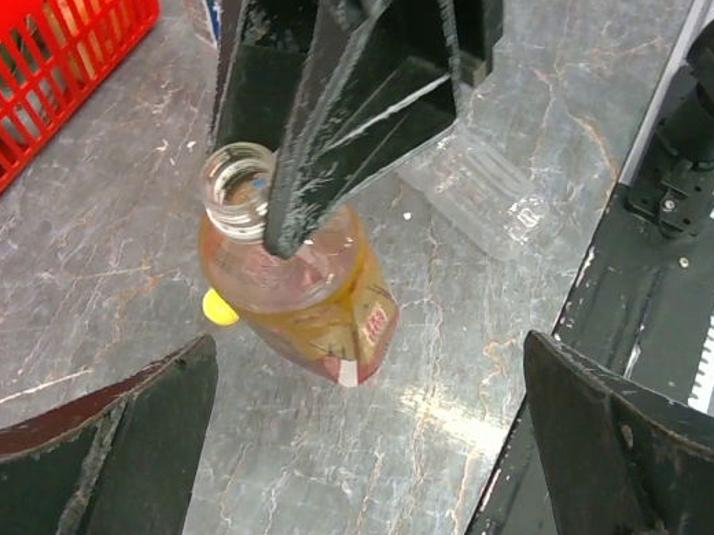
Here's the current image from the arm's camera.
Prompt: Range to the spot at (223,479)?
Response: It's roughly 370mm from the lens.

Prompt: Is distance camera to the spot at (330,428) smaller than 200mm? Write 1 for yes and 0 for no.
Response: 0

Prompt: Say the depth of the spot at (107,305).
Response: It's 420mm away.

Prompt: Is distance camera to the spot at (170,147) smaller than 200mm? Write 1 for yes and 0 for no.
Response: 0

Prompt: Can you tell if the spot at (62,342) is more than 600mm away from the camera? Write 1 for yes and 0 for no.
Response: 0

